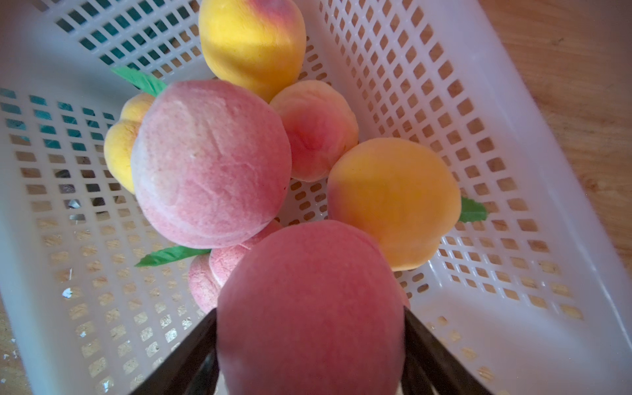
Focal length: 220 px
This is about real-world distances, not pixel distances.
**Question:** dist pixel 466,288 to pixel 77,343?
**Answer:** 9.9 in.

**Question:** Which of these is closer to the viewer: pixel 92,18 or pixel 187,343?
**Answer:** Pixel 187,343.

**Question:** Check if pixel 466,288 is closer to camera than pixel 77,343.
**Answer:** No.

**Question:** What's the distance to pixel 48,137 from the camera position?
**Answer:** 5.9 in.

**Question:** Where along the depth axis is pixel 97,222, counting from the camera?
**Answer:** 6.1 in.

